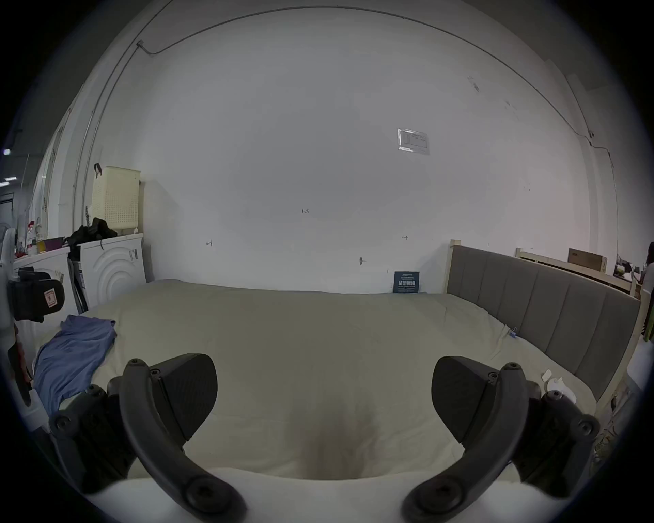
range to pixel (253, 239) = 1.123 m
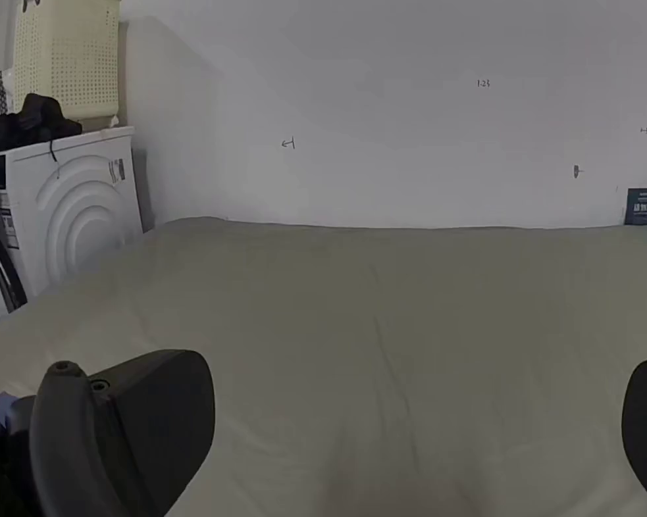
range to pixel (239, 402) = 0.511 m
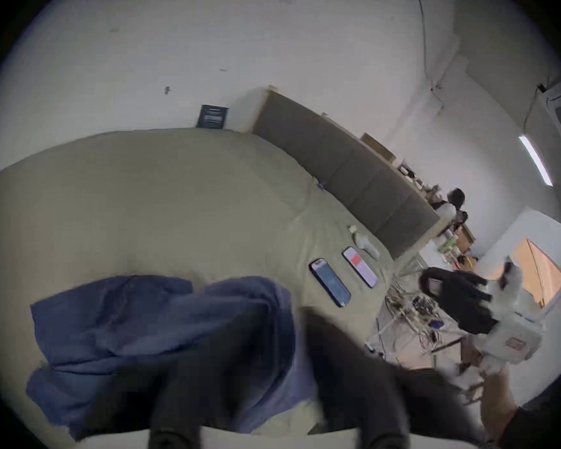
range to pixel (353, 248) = 0.647 m
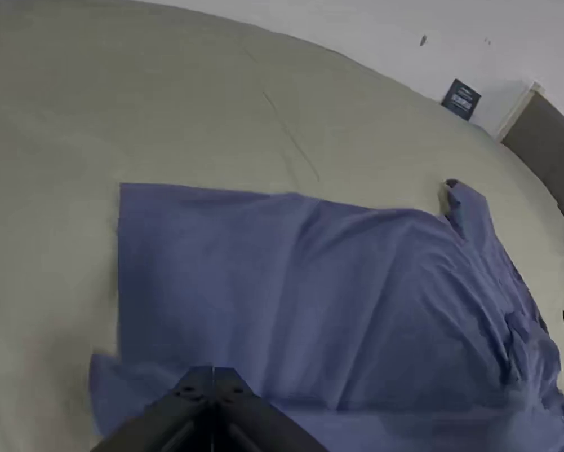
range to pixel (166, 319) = 0.209 m
